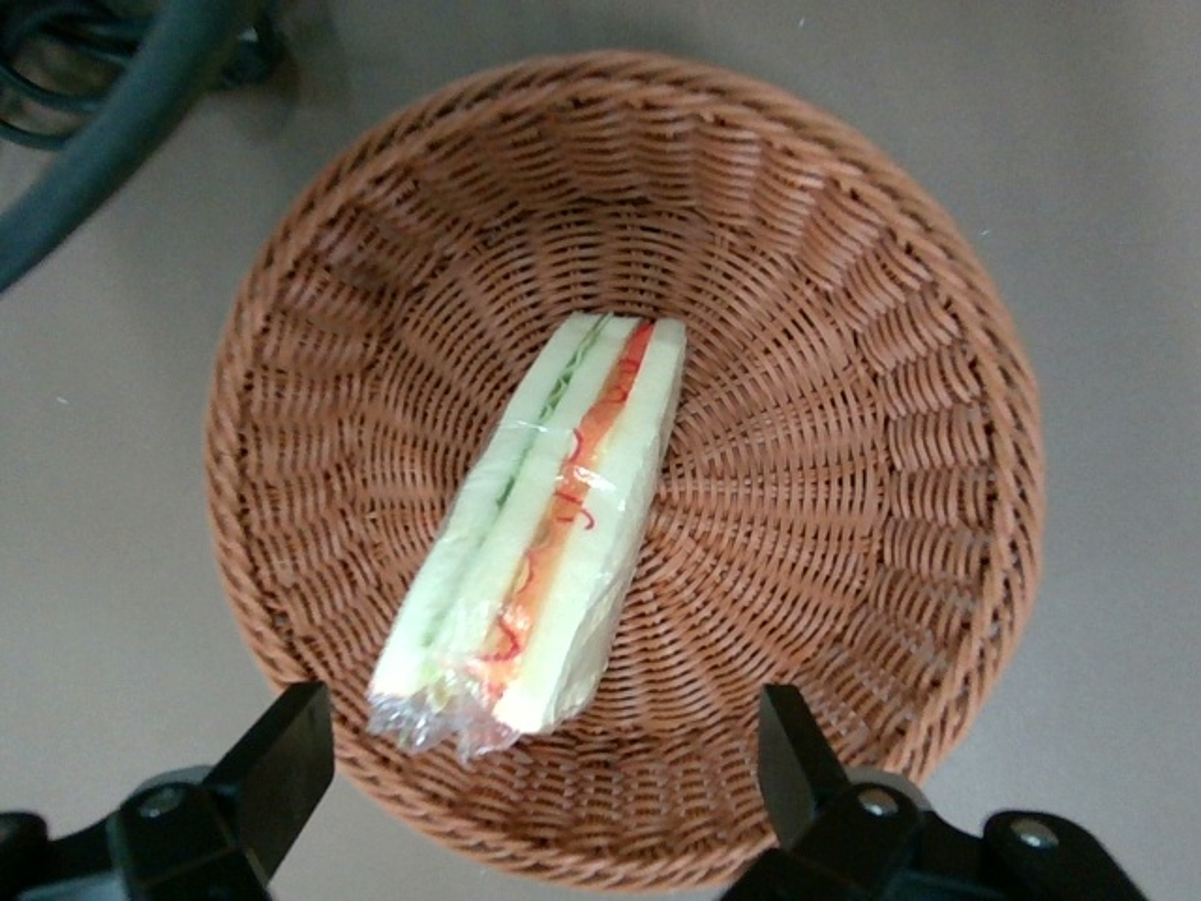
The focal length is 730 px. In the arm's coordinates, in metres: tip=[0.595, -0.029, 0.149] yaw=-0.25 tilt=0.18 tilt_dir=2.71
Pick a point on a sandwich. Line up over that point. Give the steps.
Sandwich: at (537, 537)
Spot straight below the gripper: (588, 624)
Error right in the picture ≈ -0.016 m
Error up in the picture ≈ 0.024 m
Picture right, in the arm's axes = (cos(yaw), sin(yaw)) = (cos(-0.25), sin(-0.25)) = (0.969, -0.247)
Picture up, in the arm's axes = (-sin(yaw), cos(yaw)) = (0.247, 0.969)
Move = error right × picture right + error up × picture up = -0.016 × (0.969, -0.247) + 0.024 × (0.247, 0.969) = (-0.010, 0.027) m
New position = tip + move = (0.595, -0.029) + (-0.010, 0.027) = (0.585, -0.002) m
Length of the move = √((-0.010)² + 0.027²) = 0.029 m
Lined up before moving (within 0.02 m)? 0.029 ≥ 0.02, so no
